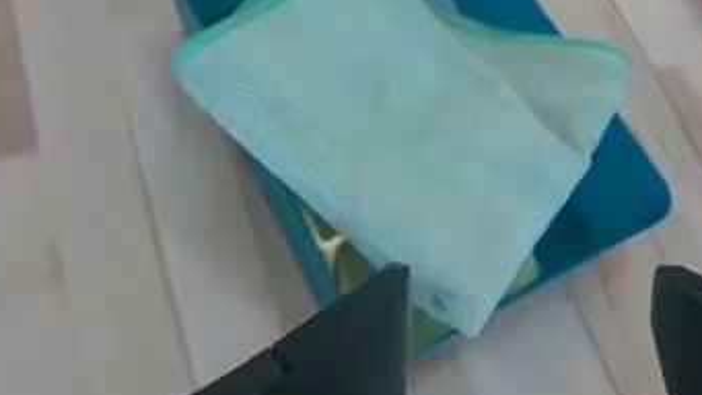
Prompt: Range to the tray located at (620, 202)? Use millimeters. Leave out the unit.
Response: 359

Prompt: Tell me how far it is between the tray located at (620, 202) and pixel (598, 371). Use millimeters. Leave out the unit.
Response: 95

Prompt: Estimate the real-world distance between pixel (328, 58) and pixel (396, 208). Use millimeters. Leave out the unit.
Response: 75

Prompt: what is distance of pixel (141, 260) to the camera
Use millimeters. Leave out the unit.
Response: 353

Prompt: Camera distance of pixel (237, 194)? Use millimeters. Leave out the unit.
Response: 374

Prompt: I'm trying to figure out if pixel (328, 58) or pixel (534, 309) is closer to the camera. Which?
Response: pixel (328, 58)

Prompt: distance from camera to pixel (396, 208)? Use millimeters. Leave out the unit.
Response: 286

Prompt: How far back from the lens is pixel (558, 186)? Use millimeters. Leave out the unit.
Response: 311

